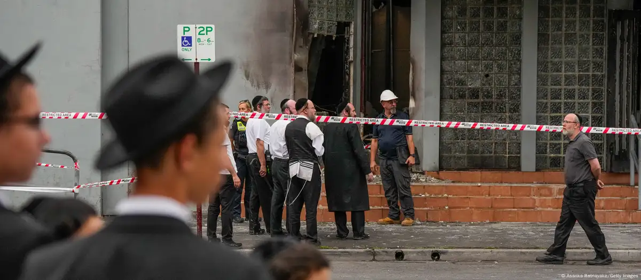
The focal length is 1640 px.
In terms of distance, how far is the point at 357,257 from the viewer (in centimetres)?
2059

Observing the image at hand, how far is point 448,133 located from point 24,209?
2413 cm

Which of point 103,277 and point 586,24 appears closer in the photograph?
point 103,277

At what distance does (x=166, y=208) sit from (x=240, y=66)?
2370 centimetres

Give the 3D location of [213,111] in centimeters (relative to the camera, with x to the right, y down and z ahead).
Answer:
(-22, -6, 340)

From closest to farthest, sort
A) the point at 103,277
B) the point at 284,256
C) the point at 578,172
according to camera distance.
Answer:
the point at 103,277
the point at 284,256
the point at 578,172

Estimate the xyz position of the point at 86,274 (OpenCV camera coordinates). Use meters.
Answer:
(-0.46, 0.27, 3.23)

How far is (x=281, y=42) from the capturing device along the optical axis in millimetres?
27406

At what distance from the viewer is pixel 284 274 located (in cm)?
496

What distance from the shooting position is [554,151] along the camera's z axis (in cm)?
2911

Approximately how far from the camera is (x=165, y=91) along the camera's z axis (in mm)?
3242

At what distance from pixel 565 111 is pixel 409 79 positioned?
2.79m

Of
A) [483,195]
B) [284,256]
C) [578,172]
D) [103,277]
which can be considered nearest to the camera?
[103,277]

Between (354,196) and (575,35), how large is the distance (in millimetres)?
7696

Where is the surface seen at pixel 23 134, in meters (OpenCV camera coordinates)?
(-0.81, -0.02, 4.47)

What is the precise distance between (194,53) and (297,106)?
1.78 m

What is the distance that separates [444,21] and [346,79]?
228cm

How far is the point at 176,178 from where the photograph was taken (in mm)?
3383

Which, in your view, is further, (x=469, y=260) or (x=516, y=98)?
(x=516, y=98)

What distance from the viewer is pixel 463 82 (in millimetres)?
29016

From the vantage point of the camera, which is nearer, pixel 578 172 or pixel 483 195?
pixel 578 172

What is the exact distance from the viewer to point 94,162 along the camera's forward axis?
11.7 ft

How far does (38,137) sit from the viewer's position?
15.1 feet
